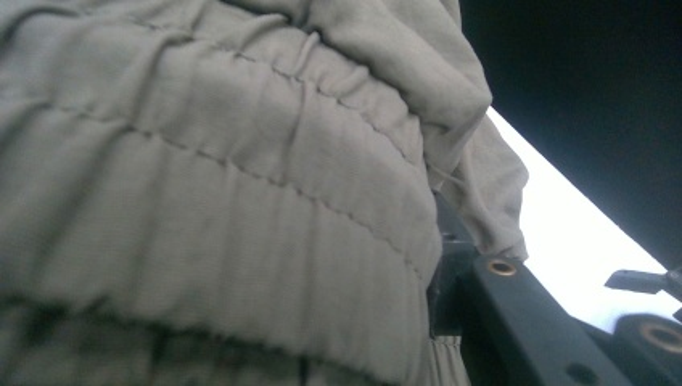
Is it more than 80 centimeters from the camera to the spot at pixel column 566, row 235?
No.
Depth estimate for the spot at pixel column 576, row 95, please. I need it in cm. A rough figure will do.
Roughly 50 centimeters.
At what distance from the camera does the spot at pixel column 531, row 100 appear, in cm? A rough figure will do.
Roughly 54 centimeters.
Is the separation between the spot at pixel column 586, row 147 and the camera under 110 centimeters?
Yes.
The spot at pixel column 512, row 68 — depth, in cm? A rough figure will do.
Roughly 55 centimeters.
